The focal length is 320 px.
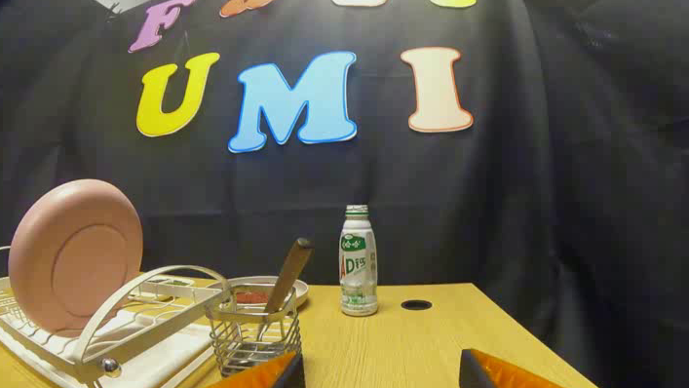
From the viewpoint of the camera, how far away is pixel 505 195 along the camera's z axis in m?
0.710

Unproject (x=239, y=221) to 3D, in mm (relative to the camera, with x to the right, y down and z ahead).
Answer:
(-270, 75, 784)

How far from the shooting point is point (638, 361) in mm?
329

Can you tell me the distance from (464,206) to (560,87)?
0.458 meters

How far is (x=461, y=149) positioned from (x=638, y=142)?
42.7 centimetres

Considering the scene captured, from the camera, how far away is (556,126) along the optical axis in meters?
0.668

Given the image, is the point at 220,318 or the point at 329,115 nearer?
the point at 220,318

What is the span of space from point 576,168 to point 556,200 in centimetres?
10.8

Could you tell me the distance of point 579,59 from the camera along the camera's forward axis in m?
0.577

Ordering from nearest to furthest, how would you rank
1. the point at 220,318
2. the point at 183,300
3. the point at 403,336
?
the point at 220,318, the point at 403,336, the point at 183,300

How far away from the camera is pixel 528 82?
72.3cm

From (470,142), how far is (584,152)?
28.4 cm

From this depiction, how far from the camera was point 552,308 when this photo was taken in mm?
604

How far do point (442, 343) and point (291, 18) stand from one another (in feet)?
3.516

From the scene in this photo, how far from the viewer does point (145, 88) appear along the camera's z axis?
2.936ft

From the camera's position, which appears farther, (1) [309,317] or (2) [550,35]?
(2) [550,35]

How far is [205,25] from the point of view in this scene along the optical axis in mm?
929

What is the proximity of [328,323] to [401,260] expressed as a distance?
0.335 meters

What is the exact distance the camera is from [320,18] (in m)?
0.871

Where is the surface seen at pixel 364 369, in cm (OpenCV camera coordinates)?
(1.5, 19.0, 26.0)

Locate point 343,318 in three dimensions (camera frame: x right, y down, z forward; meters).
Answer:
(-0.005, 0.212, 0.445)

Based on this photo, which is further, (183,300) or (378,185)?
(378,185)

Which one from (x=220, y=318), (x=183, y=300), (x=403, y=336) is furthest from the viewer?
(x=183, y=300)
